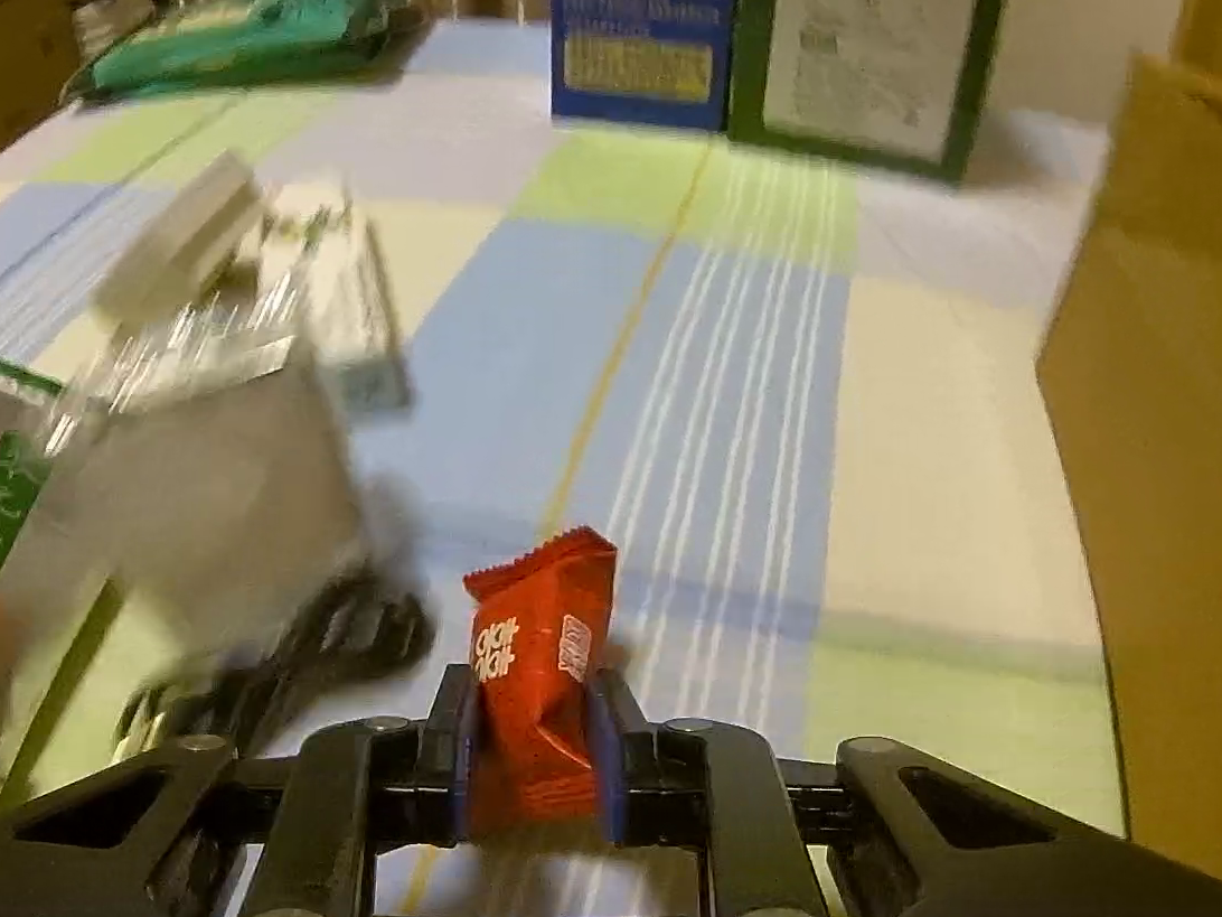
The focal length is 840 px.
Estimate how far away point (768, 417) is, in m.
0.248
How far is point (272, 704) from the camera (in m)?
0.177
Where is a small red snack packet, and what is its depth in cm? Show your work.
Position in the image: (543, 605)
Endpoints: (539, 548), (548, 820)
Span in the image = √((548 − 539)² + (820 − 548)²) = 272 px
True span ≈ 4.5 cm
Depth = focal length × true span / span in the image = 840 × 4.5 / 272 = 13.9 cm
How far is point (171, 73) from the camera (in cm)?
44.2
